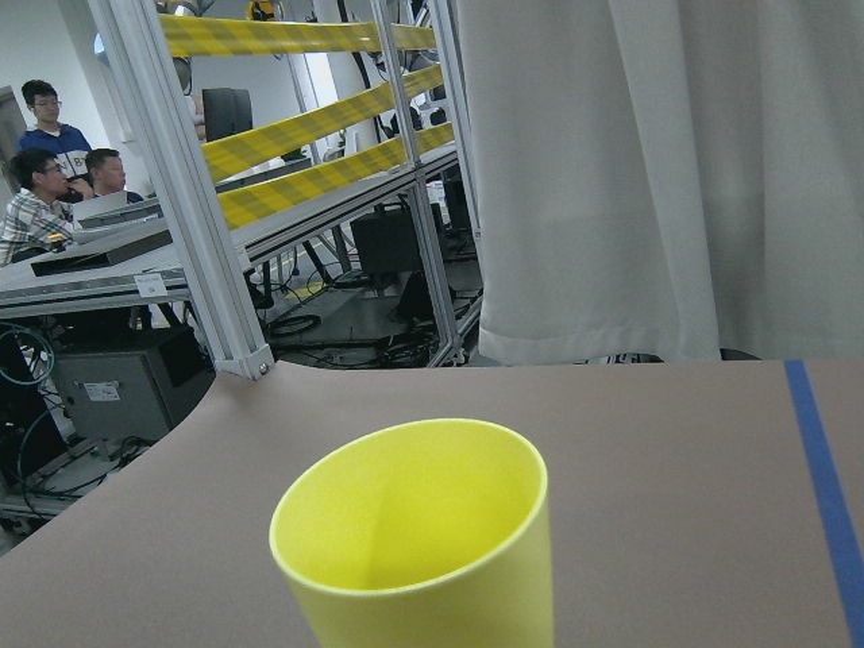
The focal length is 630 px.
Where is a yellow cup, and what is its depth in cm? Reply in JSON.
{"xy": [409, 540], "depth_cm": 21.3}
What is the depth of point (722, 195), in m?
0.895
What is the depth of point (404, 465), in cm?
20.9
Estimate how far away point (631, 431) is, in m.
0.336
